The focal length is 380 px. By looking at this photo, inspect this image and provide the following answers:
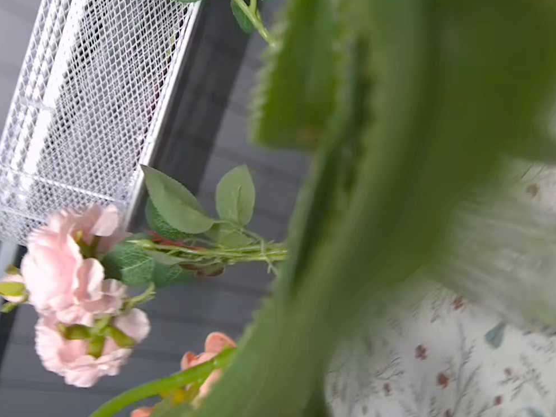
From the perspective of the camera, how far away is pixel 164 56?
0.376 meters

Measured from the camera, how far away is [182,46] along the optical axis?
1.081 feet

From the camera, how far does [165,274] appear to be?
0.270m

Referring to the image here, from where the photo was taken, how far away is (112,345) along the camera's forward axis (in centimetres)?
30.3

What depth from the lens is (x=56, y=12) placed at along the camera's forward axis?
378 mm

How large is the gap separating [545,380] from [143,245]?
35.4 cm

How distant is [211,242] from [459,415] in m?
0.318

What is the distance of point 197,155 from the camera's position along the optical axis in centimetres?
49.2

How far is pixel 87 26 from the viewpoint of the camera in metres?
0.380

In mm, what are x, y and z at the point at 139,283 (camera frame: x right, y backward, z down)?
(-96, -271, 49)

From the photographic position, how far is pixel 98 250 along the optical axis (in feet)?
0.881

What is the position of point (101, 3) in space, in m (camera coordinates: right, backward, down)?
(-0.169, -0.372, -0.185)

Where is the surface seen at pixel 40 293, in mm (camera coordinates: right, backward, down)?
(-149, -248, 50)

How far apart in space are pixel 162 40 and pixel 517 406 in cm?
46.0

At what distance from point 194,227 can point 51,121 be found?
0.835 ft

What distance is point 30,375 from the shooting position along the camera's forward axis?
0.483m
